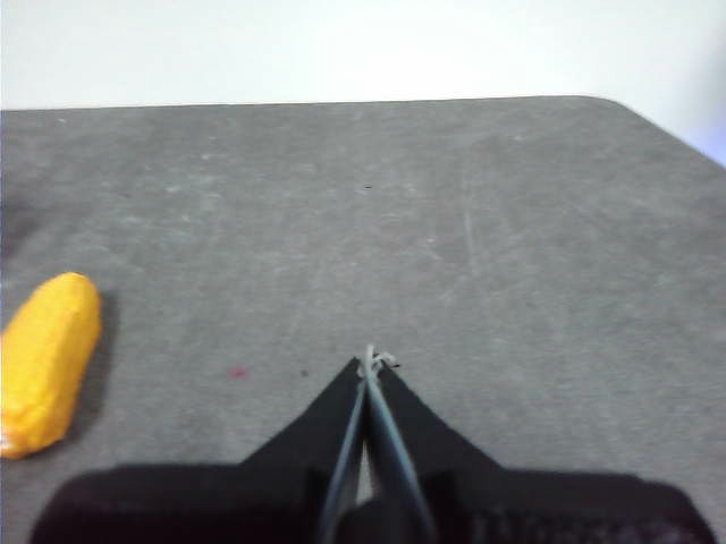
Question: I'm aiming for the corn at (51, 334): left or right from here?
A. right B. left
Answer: B

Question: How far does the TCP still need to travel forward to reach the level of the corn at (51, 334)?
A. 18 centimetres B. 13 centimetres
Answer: B

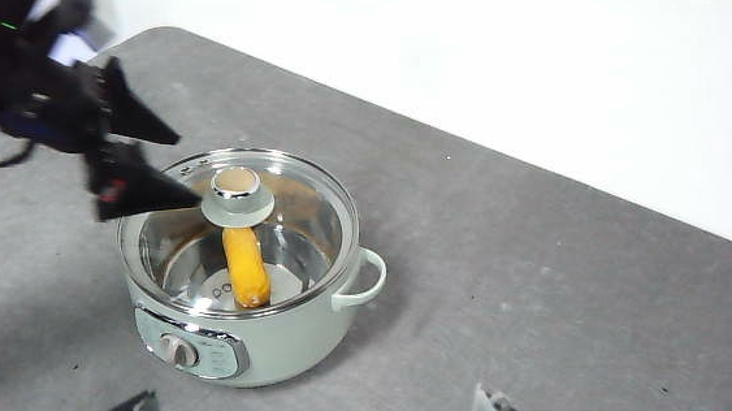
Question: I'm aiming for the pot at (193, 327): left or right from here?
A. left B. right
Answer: A

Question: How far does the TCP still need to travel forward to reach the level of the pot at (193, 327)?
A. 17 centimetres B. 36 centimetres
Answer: B

